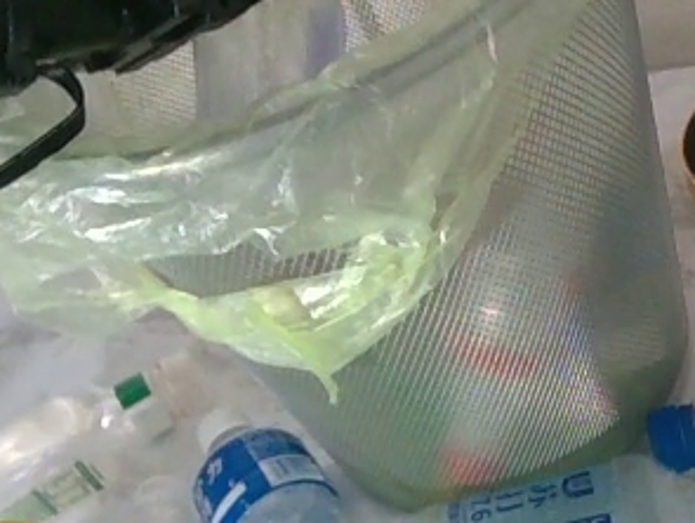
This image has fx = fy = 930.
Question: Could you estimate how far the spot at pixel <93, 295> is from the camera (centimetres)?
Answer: It's about 33.2 centimetres away.

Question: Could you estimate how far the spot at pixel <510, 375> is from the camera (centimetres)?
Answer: It's about 36.8 centimetres away.

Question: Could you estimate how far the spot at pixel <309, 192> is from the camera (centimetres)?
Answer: It's about 26.3 centimetres away.

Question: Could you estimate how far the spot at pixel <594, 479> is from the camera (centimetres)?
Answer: It's about 39.9 centimetres away.

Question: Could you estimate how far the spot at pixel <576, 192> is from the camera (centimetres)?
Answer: It's about 32.8 centimetres away.

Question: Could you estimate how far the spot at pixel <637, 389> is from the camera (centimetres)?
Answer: It's about 41.8 centimetres away.

